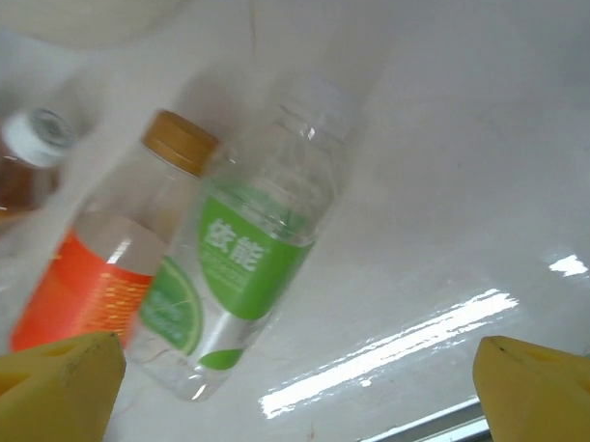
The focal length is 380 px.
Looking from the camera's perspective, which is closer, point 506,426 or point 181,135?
point 506,426

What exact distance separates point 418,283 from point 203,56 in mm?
167

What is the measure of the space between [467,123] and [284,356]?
155 millimetres

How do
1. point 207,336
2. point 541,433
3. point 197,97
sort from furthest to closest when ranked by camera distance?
point 197,97 → point 207,336 → point 541,433

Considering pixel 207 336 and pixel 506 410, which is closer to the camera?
pixel 506 410

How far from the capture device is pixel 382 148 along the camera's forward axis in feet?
0.62

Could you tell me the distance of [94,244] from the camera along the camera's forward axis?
0.18 meters

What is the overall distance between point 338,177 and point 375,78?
0.169 ft

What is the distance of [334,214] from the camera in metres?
0.20

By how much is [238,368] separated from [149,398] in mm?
69

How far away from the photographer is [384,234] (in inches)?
7.60

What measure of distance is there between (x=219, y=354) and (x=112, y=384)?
8.3cm

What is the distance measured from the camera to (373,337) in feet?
0.66

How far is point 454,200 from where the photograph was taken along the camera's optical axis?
183 mm

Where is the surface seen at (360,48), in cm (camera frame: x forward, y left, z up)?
(18.6, -3.2, 8.5)

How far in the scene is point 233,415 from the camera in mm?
228

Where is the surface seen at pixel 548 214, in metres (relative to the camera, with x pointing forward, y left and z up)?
(0.173, -0.117, 0.003)

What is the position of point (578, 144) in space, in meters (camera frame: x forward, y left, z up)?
(0.167, -0.126, 0.034)

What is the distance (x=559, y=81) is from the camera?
0.17 m

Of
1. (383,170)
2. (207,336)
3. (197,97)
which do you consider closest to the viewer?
(207,336)

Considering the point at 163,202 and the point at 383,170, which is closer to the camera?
the point at 383,170

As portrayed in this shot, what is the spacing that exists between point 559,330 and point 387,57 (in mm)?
154

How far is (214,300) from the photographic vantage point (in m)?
0.16
